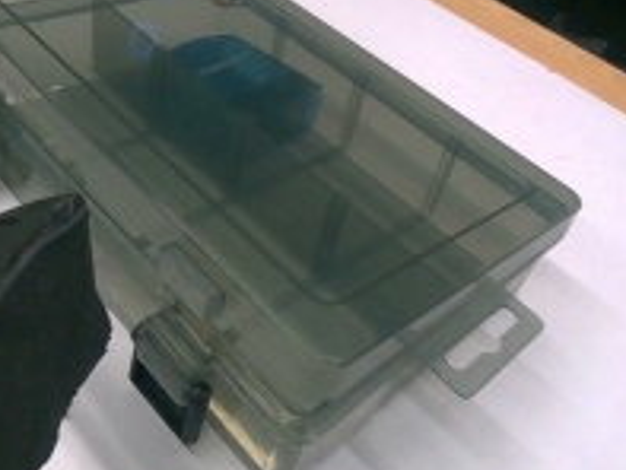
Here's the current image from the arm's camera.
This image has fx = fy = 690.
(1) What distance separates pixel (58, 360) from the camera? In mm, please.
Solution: 83 millimetres.
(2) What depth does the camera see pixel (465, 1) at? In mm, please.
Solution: Looks like 499 millimetres.
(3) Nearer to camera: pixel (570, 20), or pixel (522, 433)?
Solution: Pixel (522, 433) is nearer the lens.
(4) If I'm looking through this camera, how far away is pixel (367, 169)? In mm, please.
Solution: Maybe 290 millimetres.
